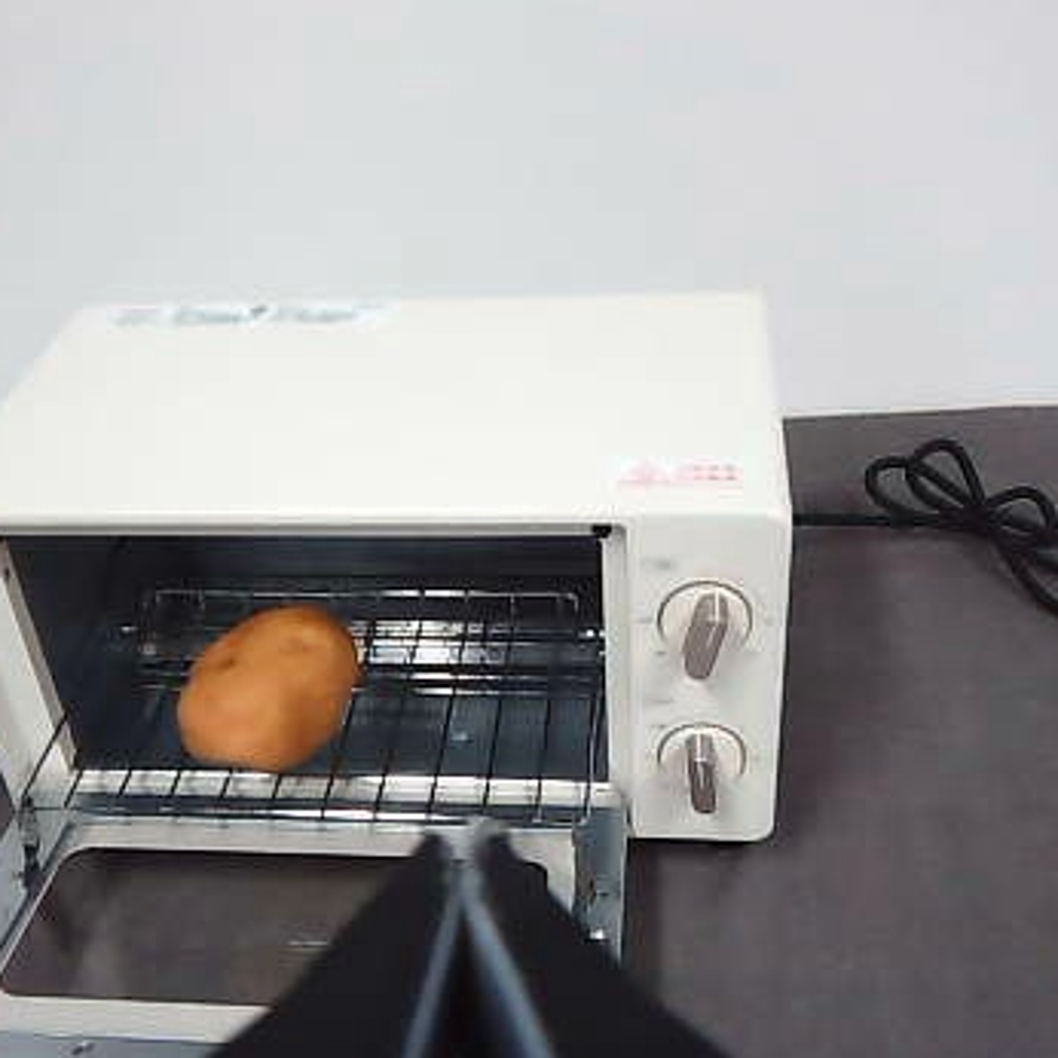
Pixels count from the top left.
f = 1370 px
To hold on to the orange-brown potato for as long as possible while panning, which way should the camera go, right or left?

left

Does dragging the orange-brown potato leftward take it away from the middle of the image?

yes

